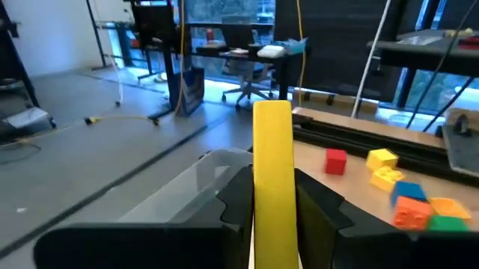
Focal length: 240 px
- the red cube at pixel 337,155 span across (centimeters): 3.1
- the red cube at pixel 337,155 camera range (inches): 15.3
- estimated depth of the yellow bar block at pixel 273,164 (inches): 3.6
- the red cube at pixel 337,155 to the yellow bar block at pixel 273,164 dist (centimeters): 32.9
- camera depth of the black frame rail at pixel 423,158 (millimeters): 407
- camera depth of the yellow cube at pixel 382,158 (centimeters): 38.0
